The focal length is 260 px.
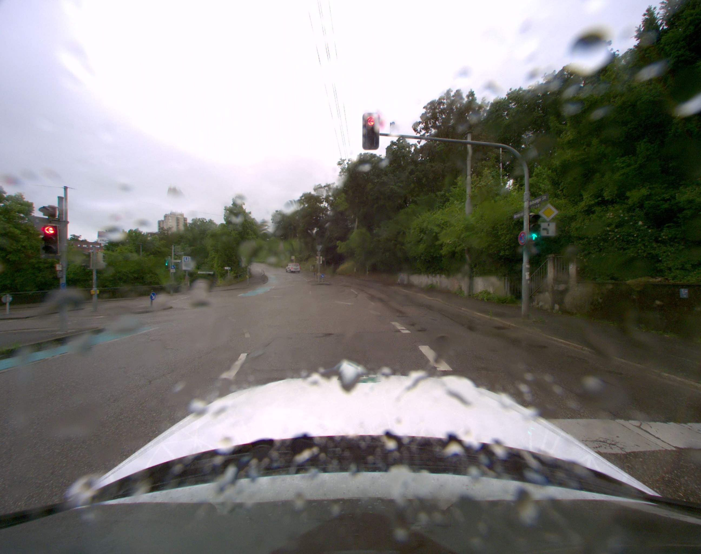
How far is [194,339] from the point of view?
22.2ft

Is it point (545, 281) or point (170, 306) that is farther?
point (170, 306)

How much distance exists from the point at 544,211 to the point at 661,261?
284 cm

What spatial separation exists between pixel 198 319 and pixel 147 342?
3.51 metres

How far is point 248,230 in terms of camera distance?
3667 centimetres

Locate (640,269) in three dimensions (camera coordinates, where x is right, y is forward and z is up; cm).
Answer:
(737, 678, 15)

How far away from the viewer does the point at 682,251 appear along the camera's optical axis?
19.6ft

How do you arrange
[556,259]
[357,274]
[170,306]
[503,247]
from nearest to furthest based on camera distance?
[556,259], [503,247], [170,306], [357,274]

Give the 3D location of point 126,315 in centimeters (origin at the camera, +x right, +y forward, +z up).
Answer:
(-1056, 1209, -184)

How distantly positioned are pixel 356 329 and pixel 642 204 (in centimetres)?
800

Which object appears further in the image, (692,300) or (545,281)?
(545,281)

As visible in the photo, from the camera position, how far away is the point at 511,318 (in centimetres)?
831

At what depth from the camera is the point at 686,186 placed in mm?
6221

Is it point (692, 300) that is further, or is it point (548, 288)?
point (548, 288)

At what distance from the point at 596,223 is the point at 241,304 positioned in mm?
14751

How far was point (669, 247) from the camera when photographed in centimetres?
618

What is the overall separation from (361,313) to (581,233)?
756 cm

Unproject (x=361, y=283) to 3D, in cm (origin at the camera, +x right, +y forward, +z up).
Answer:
(77, 3014, -91)

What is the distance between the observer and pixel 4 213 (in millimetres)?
20275

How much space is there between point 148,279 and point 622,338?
1238 inches

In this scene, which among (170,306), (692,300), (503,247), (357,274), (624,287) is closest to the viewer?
(692,300)

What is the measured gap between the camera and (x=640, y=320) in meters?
6.54

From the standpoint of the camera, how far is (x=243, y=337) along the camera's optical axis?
6.68m
